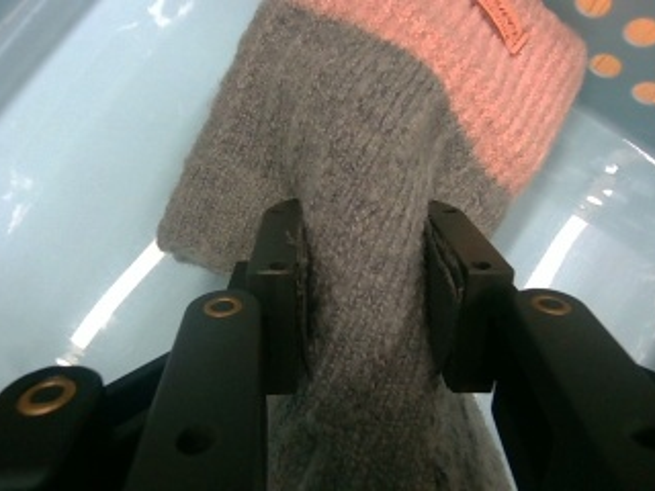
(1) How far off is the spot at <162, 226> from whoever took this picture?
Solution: approx. 5.0 in
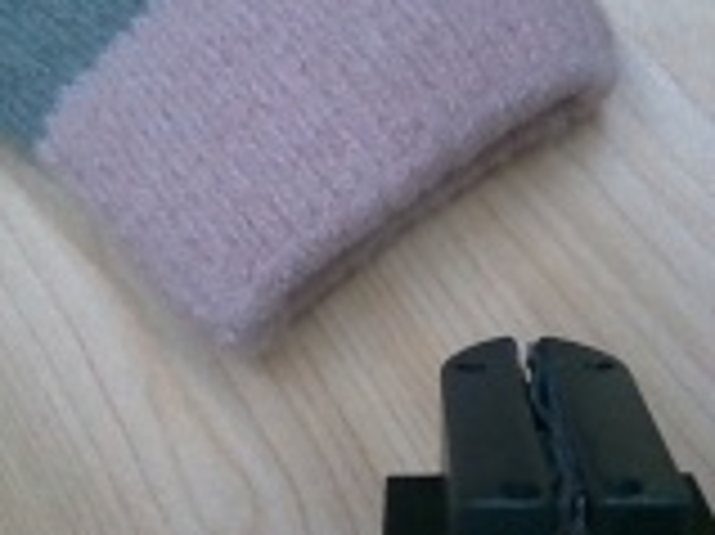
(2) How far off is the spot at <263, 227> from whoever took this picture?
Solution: approx. 5.8 in
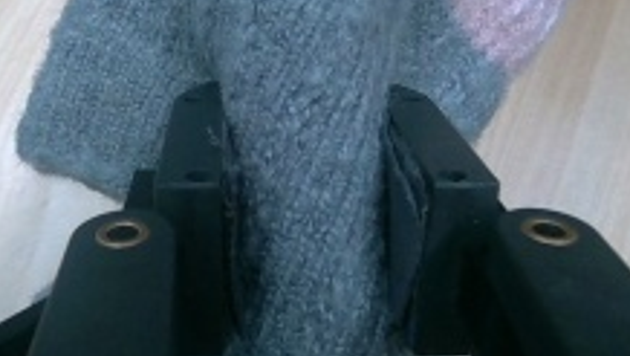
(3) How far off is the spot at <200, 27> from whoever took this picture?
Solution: approx. 4.2 in
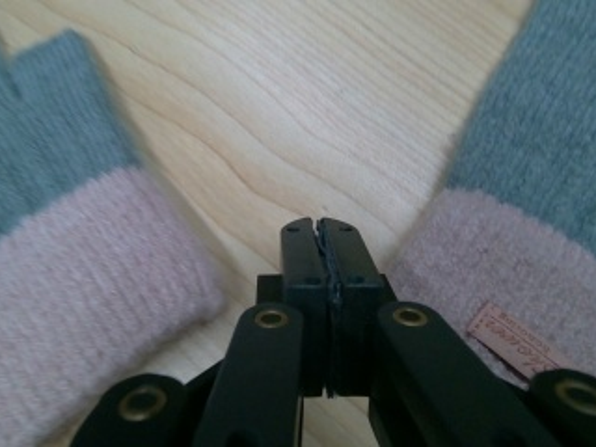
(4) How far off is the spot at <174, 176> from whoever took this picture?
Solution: approx. 5.3 in
